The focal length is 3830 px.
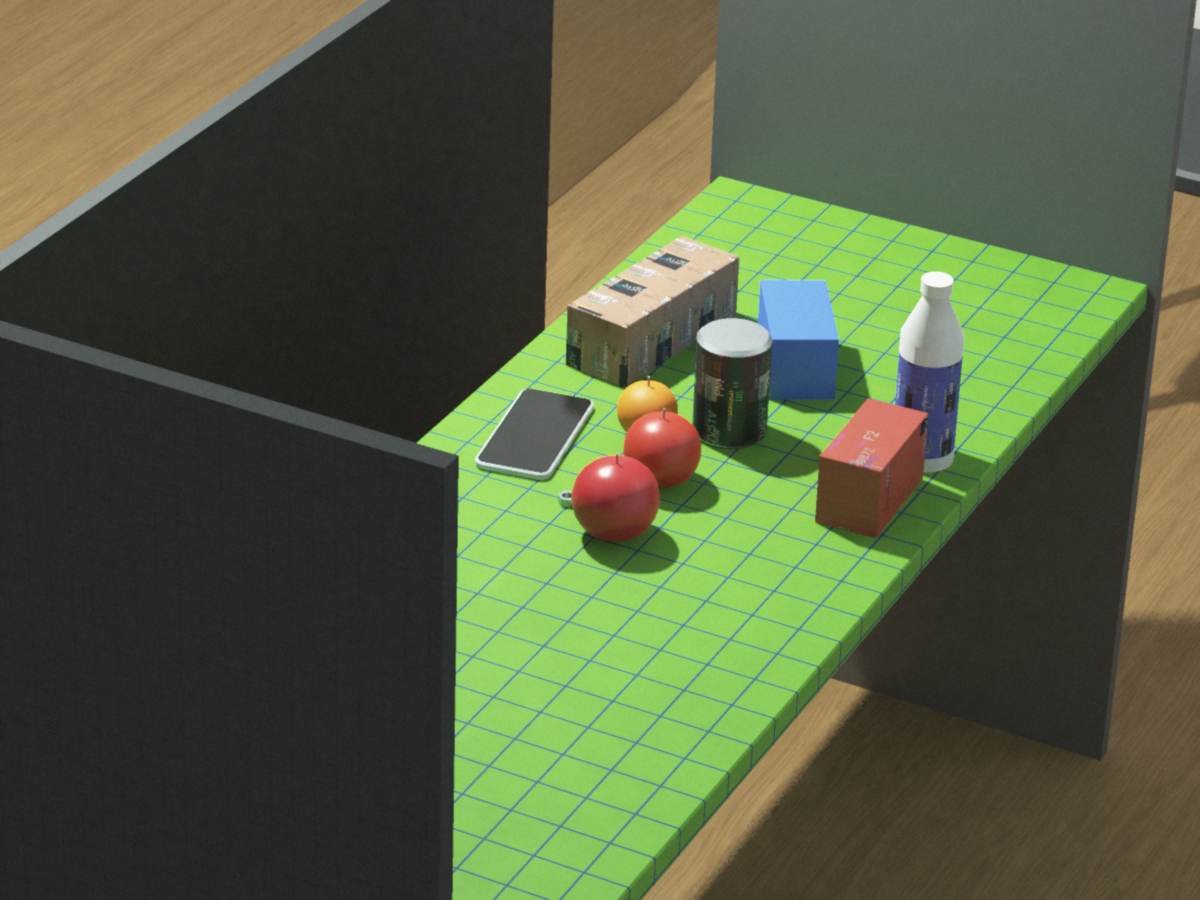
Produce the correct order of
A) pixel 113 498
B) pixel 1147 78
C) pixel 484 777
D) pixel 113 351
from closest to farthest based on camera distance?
1. pixel 113 498
2. pixel 484 777
3. pixel 113 351
4. pixel 1147 78

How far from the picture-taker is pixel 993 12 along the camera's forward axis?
4018 mm

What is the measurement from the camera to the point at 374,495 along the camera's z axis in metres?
2.615

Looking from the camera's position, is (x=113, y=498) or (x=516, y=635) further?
(x=516, y=635)

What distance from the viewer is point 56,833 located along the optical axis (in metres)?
2.918

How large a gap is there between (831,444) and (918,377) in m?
0.122

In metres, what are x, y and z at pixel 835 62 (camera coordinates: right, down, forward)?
(0.254, -0.418, 4.135)

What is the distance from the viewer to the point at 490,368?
4388mm

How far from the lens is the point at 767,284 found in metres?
3.903

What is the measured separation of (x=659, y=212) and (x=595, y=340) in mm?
1717

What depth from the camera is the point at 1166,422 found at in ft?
16.610

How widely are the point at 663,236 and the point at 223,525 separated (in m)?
1.511

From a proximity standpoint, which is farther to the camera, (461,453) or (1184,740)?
(1184,740)

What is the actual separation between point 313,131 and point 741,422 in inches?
20.96

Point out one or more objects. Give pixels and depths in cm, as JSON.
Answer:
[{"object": "box", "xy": [800, 339], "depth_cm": 380.5}]

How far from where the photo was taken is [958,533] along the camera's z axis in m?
4.335

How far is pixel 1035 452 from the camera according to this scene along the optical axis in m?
4.238

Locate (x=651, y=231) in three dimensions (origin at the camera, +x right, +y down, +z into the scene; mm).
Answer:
(74, -313, 5493)
